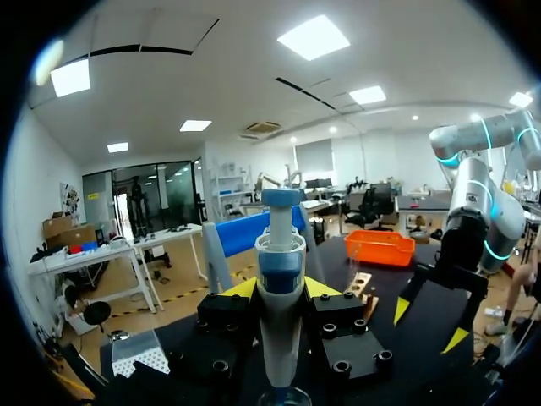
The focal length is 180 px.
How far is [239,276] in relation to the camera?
7.094 ft

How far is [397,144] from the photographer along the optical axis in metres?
4.07

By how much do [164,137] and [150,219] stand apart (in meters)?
2.25

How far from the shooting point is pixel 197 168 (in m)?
5.71

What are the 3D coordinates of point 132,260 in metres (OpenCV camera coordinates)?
(-1.352, 0.451, 1.200)

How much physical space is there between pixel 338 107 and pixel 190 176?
4.97m

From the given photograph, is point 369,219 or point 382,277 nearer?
point 382,277

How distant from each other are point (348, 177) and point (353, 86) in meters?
3.39

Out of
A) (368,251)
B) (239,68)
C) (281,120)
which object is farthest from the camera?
(281,120)

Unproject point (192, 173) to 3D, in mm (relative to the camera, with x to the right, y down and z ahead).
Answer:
(-2938, -1267, 5508)

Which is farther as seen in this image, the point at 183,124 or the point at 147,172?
the point at 147,172

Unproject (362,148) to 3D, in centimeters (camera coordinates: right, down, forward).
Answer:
(255.1, -192.3, 485.6)

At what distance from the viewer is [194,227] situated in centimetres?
184.7

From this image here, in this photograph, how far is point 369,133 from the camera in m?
4.57

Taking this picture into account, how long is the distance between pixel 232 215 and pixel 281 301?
457.3cm

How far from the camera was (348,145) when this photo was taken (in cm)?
513.1

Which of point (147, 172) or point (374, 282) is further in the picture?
point (147, 172)

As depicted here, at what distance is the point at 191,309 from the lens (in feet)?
4.78

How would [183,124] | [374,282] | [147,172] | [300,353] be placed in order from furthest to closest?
[147,172]
[183,124]
[374,282]
[300,353]

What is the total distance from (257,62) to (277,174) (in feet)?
15.55

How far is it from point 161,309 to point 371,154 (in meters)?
5.88

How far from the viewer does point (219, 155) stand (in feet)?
16.06

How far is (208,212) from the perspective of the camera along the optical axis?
500.3cm
